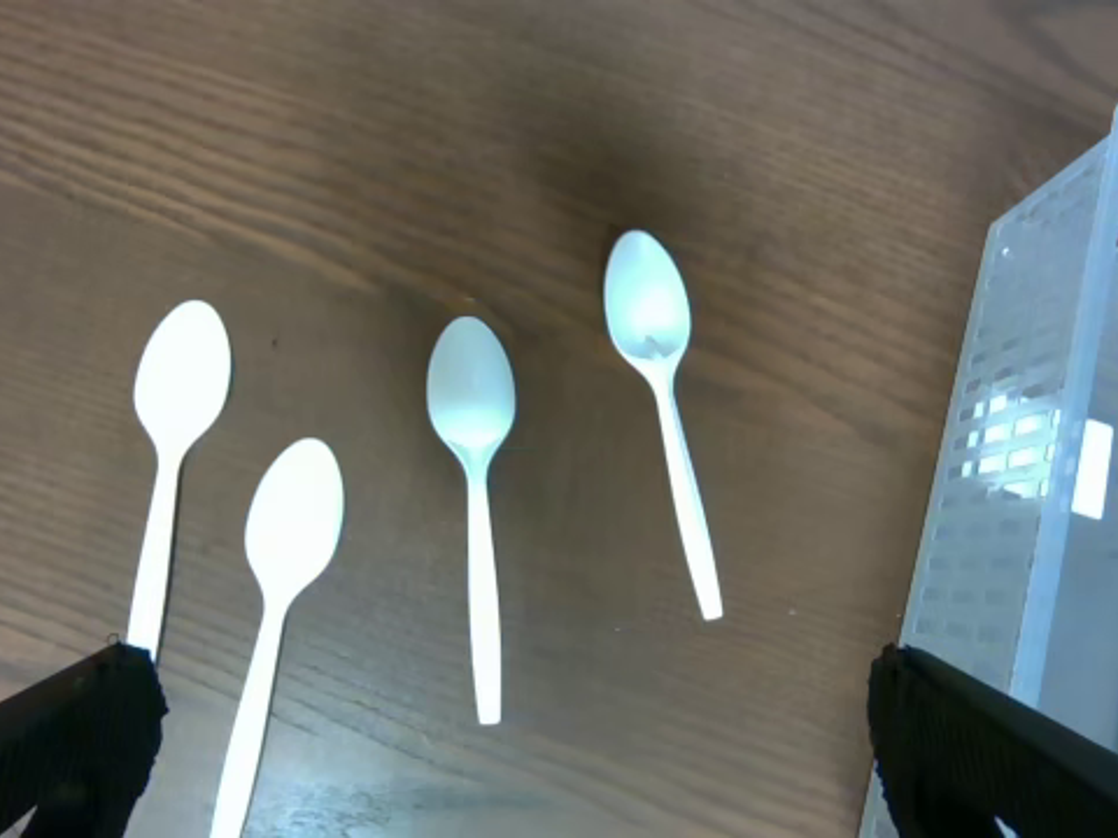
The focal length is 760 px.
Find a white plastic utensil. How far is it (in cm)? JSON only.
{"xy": [471, 387], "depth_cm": 32.1}
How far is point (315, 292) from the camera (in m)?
0.33
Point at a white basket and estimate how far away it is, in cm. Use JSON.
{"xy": [1077, 590], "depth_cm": 32.9}
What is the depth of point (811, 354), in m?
0.34
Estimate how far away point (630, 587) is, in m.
0.32
